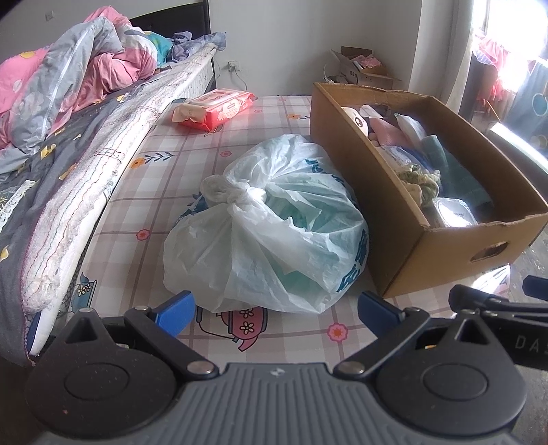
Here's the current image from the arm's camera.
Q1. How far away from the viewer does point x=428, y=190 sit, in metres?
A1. 0.29

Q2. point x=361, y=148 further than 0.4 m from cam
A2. No.

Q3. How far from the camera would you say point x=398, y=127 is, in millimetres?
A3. 500

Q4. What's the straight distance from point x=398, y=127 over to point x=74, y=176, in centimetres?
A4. 66

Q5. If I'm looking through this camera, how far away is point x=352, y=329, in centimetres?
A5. 26

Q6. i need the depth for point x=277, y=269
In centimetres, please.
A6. 22

